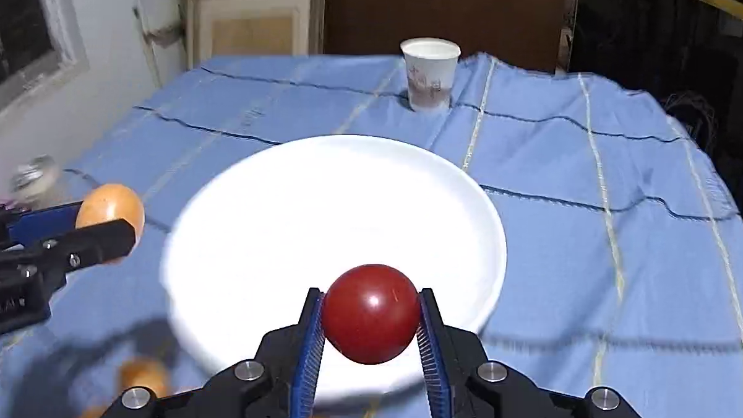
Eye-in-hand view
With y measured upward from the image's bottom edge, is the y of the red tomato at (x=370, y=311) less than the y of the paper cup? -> yes
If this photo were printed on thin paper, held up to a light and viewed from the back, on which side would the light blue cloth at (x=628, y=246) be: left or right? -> left
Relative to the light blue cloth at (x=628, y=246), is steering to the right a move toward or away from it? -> toward
